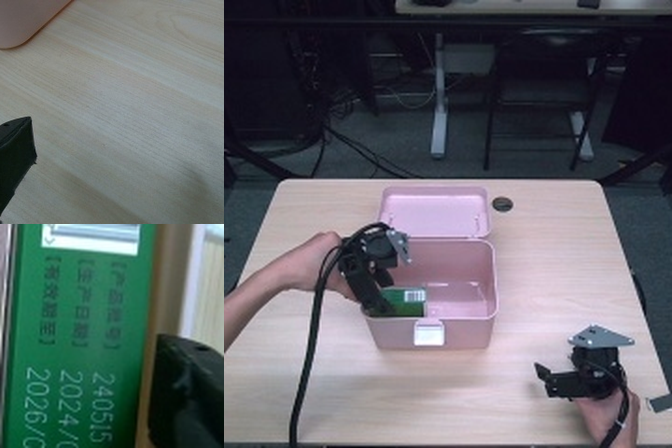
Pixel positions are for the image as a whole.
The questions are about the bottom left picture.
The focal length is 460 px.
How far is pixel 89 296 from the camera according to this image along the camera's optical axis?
93mm

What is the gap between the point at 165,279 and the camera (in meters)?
0.12

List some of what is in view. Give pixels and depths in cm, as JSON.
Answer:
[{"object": "green carton", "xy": [79, 305], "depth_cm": 9.2}]

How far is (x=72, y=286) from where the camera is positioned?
0.301ft

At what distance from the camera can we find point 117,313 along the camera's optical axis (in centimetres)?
9.5

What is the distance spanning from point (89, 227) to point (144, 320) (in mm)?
22

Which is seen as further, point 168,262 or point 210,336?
point 210,336

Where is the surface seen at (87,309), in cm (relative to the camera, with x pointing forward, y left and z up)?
(9.3, 0.5, 0.5)

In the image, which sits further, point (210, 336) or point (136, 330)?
point (210, 336)

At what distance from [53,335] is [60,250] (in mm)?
17

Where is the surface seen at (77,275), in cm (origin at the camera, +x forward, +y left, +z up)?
(9.2, 0.7, 1.2)

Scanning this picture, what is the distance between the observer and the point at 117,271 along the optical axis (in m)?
0.09

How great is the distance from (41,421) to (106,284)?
30 millimetres

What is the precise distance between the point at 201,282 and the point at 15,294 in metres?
0.18

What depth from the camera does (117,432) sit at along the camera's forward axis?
9.5 cm

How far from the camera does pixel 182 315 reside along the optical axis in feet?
0.35

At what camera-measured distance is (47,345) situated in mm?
91
